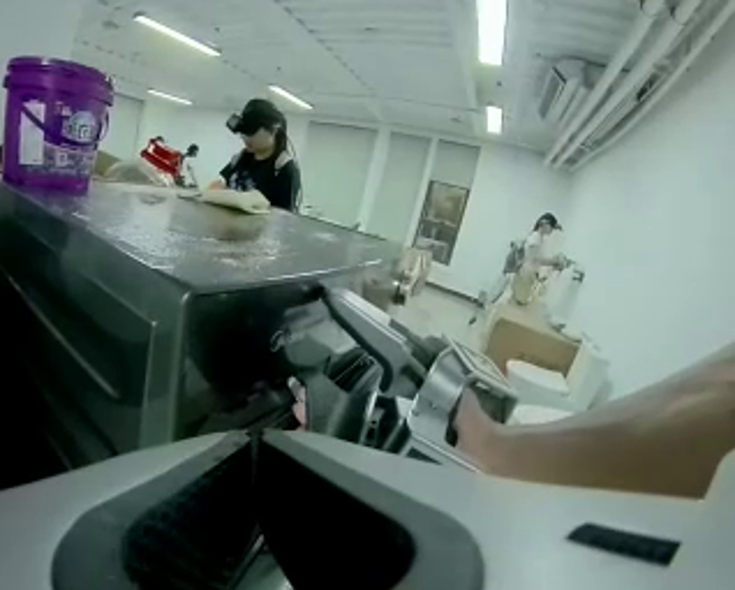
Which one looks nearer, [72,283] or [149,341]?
[149,341]

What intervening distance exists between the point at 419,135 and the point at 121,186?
498.8 centimetres

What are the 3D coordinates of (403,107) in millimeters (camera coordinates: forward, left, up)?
(4581, -601, 2539)

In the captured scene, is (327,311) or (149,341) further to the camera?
(327,311)

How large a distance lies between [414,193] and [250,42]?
2949 mm

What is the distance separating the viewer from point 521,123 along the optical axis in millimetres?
4745

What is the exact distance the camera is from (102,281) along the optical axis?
19.0 cm

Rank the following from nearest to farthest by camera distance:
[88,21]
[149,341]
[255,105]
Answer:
[149,341]
[255,105]
[88,21]

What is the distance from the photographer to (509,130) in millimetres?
4956

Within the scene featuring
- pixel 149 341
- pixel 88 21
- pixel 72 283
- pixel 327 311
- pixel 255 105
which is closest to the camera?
pixel 149 341

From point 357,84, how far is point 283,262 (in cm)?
511.0

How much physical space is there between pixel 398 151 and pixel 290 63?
1932mm

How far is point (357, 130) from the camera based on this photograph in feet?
15.635

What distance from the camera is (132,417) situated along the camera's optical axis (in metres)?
0.199

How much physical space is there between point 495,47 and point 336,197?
3.034 m

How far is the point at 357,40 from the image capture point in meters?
3.254

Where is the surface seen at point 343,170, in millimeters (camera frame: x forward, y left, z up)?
(4867, 290, 1779)

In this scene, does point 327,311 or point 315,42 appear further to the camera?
point 315,42

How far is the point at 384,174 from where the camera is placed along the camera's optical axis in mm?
4945

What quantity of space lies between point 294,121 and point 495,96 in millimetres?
2769

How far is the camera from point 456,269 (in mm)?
5297

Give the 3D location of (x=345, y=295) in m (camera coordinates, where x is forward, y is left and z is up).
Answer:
(0.311, 0.019, 0.000)

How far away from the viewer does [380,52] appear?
342.9 cm
